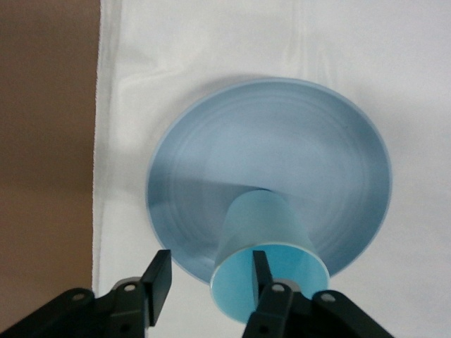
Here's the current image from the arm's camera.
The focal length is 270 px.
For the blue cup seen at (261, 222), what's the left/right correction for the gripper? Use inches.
Should be 1.3 inches right.
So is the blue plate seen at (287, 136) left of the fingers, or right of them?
Right.
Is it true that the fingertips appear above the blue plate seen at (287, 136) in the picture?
No.
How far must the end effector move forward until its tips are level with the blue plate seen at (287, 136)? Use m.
That'd be 0.064 metres.
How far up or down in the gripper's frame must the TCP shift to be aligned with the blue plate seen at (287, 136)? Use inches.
It's 3.4 inches up in the gripper's frame.
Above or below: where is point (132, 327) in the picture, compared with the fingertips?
Point (132, 327) appears below the fingertips in the picture.
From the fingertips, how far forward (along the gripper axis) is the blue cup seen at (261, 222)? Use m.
Estimated 0.022 metres.
